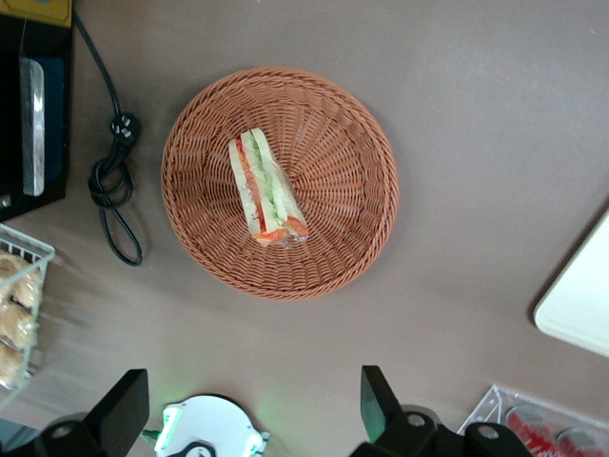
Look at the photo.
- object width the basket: 11.4 inches
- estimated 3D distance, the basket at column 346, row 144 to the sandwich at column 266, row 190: 5.0 inches
